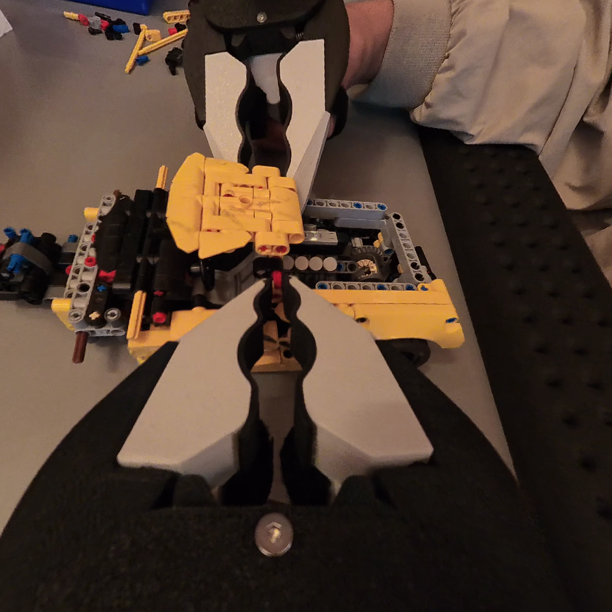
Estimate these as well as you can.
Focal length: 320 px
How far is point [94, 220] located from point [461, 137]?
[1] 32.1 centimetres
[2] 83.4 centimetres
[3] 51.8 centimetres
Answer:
[1] 32.1 centimetres
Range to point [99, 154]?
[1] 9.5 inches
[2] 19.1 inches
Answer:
[1] 9.5 inches
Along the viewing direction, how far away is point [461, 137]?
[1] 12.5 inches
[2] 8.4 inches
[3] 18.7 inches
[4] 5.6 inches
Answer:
[1] 12.5 inches
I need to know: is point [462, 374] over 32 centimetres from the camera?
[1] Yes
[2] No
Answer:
[2] No
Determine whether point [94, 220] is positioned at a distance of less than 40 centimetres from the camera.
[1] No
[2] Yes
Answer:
[2] Yes
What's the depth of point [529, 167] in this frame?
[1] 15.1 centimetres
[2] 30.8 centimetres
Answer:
[2] 30.8 centimetres
